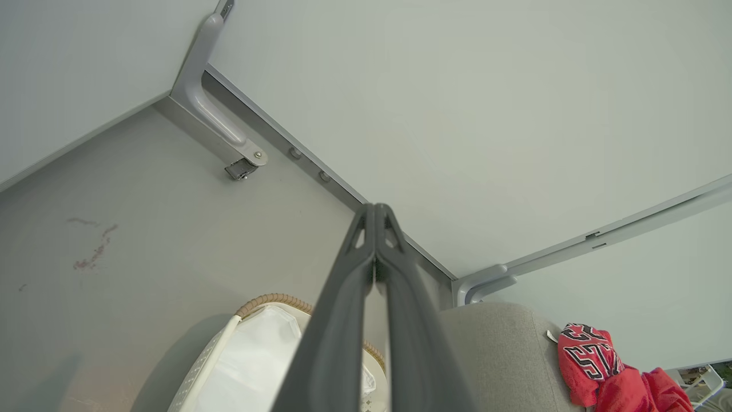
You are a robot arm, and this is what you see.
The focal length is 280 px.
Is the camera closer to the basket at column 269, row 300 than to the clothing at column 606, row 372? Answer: yes
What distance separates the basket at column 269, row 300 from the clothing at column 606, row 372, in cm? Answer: 55.8 centimetres
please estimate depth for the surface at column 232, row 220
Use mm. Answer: 552 millimetres
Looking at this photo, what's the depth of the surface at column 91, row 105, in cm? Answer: 33.1 centimetres
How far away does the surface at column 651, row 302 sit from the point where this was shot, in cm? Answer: 85.6 centimetres
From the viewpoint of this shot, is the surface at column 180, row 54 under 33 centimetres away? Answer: no
